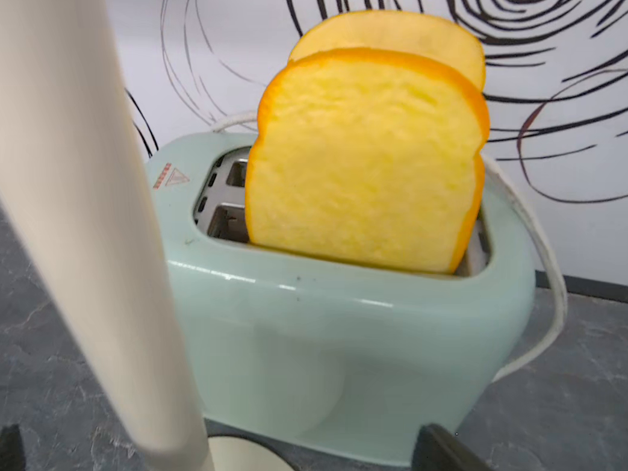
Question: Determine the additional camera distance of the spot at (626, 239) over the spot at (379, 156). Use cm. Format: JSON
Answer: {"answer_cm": 24.1}

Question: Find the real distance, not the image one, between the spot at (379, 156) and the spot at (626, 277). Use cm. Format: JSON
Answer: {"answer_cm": 37.6}

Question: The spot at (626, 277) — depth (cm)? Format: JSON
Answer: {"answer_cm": 46.2}

